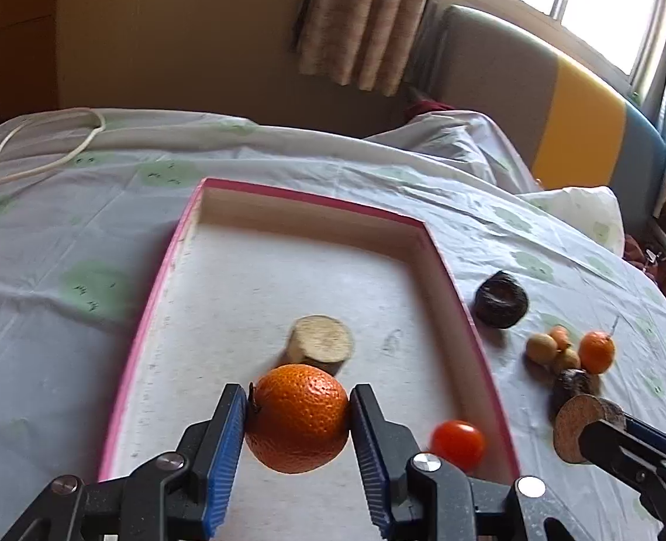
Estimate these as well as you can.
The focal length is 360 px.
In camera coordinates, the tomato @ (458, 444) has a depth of 16 centimetres.
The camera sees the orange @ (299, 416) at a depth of 10 centimetres.
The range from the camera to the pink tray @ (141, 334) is 14 centimetres.
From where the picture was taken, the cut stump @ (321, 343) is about 18 centimetres away.
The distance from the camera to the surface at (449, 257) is 33 centimetres.
